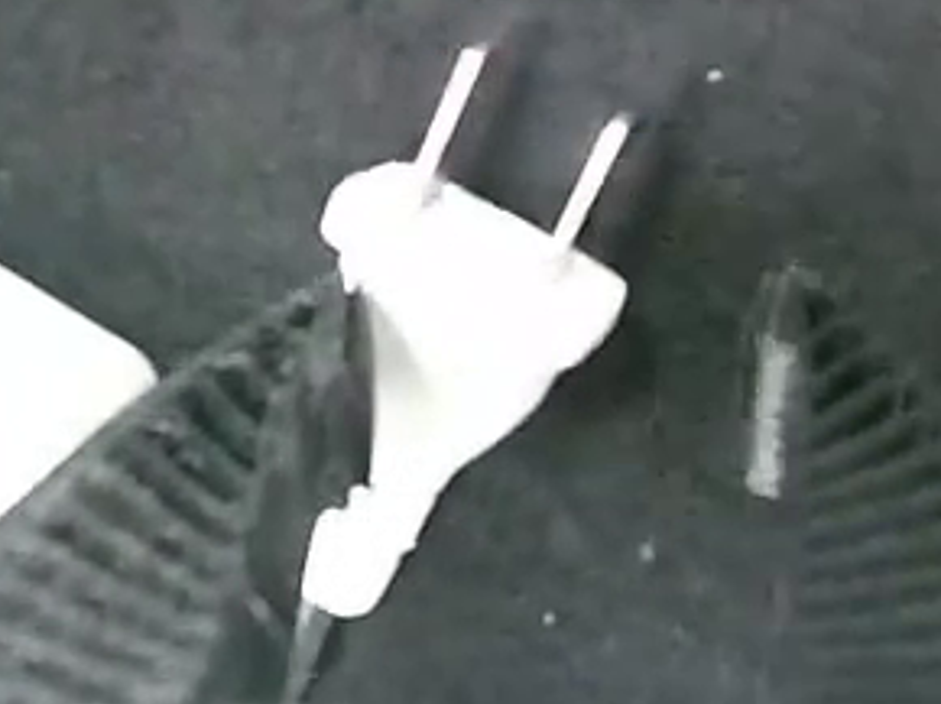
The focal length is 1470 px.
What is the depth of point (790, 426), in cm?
10.4
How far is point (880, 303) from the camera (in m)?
0.120
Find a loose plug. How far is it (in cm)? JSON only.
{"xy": [465, 296], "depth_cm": 11.7}
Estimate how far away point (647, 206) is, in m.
0.121
